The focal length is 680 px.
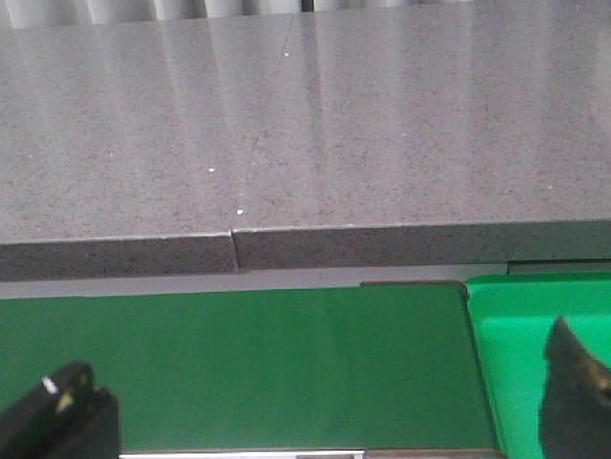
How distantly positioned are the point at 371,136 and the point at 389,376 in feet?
1.01

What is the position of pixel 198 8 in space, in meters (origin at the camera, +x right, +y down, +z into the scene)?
(-0.176, -0.362, 1.117)

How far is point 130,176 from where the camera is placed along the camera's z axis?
0.66m

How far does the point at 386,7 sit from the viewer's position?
1.06 meters

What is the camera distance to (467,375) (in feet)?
1.44

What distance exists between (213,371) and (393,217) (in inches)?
7.60

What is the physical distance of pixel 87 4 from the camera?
1.11m

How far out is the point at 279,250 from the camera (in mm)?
563

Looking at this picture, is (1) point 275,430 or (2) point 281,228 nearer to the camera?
(1) point 275,430

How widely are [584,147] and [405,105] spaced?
195 millimetres

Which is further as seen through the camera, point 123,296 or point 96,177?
point 96,177

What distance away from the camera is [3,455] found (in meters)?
0.08

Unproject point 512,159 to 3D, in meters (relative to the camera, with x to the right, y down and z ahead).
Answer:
(0.188, -0.063, 0.617)

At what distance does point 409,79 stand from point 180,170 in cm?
31.2

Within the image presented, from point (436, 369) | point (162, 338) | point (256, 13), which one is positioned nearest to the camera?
point (436, 369)

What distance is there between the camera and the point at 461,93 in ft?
2.48

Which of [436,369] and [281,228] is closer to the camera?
[436,369]

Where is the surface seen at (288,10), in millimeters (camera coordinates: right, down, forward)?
(-27, -349, 1082)

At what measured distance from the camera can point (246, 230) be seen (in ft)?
1.82

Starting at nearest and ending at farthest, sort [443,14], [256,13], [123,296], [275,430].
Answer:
[275,430] → [123,296] → [443,14] → [256,13]

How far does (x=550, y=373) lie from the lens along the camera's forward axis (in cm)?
11.0

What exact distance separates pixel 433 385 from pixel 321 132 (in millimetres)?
341

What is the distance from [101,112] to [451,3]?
0.57 meters
